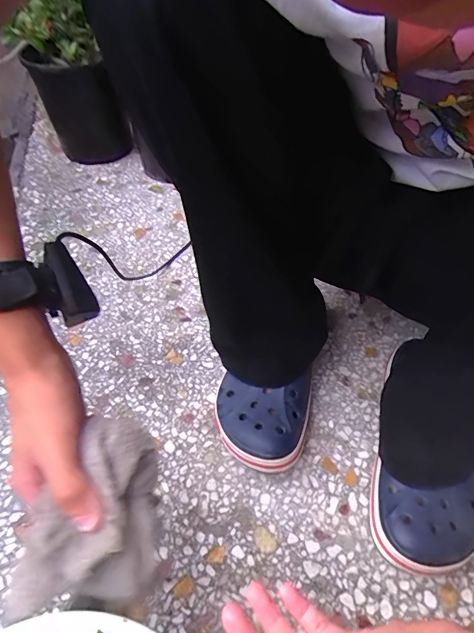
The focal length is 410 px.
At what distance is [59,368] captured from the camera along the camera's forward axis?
30.5 cm

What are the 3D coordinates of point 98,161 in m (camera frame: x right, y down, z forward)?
(-0.297, -0.331, 0.869)

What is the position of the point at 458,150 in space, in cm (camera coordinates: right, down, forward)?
(16.0, -11.9, 29.2)

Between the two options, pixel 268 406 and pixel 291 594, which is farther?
pixel 268 406

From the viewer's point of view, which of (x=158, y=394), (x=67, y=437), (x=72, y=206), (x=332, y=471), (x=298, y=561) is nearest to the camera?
(x=67, y=437)

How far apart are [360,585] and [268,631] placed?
0.171 m

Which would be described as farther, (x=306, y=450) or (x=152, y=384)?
(x=152, y=384)

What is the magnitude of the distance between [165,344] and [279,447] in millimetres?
243

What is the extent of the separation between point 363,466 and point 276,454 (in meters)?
0.126

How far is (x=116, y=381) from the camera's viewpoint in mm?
557

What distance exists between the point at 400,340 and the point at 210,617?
0.432 m

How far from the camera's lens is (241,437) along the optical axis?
1.476 ft

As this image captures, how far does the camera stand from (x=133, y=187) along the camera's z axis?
0.851 m

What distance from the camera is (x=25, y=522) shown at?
439 millimetres

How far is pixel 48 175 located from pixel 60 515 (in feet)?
2.606

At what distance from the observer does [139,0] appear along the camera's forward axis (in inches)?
8.40

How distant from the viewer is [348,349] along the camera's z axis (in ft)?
1.967

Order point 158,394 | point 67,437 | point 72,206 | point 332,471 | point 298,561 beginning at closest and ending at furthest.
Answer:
1. point 67,437
2. point 298,561
3. point 332,471
4. point 158,394
5. point 72,206

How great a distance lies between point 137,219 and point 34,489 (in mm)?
583

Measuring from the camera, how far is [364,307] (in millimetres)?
651

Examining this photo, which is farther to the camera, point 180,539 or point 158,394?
point 158,394

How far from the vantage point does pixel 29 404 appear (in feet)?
0.934

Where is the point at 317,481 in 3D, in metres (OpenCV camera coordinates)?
(0.094, 0.192, 0.475)
